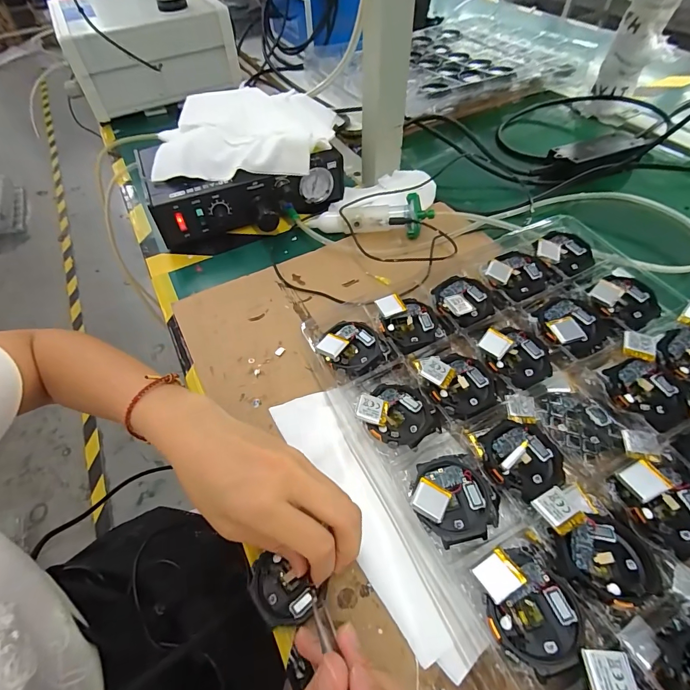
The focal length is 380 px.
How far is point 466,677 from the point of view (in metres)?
0.221

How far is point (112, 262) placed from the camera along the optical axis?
1647 millimetres

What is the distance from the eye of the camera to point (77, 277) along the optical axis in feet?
5.398

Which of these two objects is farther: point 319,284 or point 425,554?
point 319,284

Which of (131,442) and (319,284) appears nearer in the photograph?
(319,284)

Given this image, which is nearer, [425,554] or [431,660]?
[431,660]

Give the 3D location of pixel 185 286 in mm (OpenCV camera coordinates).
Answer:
(-190, -69, 448)

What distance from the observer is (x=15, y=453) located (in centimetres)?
110.5

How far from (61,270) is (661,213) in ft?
6.826

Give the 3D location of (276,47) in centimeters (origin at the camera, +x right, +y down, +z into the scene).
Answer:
(-14.1, -60.7, 79.1)

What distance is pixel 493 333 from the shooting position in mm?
321

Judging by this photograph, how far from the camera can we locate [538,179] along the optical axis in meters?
0.544

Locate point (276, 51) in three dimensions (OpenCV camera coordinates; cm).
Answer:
(-14.3, -60.2, 79.6)

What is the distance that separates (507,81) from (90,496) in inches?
53.96

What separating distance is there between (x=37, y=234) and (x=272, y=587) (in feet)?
7.329

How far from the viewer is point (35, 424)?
46.49 inches

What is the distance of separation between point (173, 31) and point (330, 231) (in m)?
0.514

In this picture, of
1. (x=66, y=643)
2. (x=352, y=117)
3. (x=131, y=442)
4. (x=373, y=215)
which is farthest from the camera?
(x=131, y=442)

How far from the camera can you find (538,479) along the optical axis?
0.266 metres

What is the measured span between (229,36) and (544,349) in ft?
2.491

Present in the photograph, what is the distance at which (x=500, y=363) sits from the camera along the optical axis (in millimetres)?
318

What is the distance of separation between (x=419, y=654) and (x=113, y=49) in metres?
0.869

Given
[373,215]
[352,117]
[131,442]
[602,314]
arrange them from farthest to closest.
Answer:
[131,442]
[352,117]
[373,215]
[602,314]
